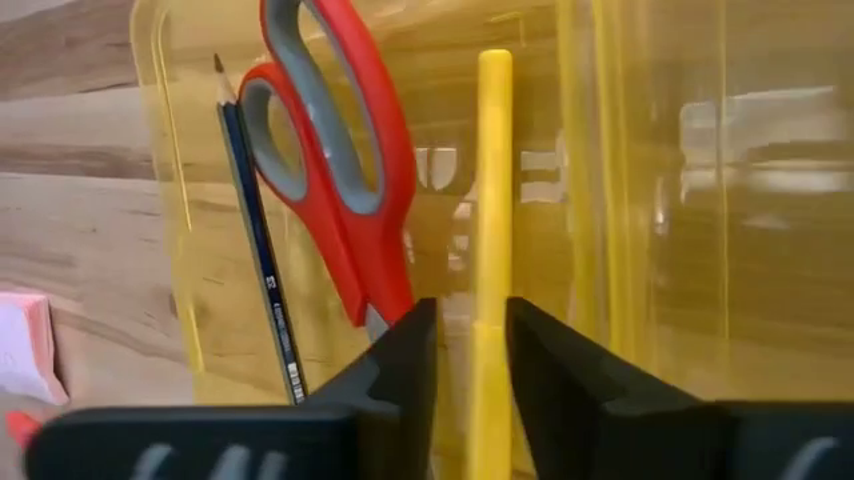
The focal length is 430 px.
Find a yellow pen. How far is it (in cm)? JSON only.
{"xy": [487, 240], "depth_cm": 11.6}
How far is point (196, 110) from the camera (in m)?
0.186
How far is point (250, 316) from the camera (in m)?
0.193
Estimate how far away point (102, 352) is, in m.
0.264
